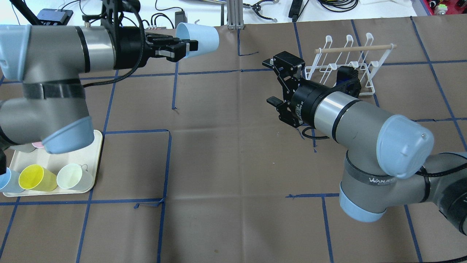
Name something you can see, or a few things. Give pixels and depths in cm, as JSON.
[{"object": "black power strip", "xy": [295, 7], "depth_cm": 119.5}, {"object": "aluminium frame post", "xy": [234, 16], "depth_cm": 100.6}, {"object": "yellow plastic cup", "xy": [33, 176], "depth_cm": 80.8}, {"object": "red parts bin", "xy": [454, 7], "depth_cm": 114.3}]
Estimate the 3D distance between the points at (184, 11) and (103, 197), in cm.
91.4
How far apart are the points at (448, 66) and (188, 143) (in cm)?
99.3
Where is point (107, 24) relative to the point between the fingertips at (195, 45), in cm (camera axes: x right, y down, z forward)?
-13.0, 1.0, -13.5
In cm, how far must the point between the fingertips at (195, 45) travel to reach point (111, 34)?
18.8
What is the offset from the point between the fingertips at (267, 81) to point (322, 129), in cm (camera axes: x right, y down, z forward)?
6.9, 10.8, -15.2
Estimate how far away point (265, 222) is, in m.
0.749
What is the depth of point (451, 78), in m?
0.918
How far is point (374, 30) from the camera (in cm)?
103.3
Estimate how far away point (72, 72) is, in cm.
40.3
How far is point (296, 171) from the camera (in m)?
0.809
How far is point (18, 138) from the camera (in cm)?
39.9
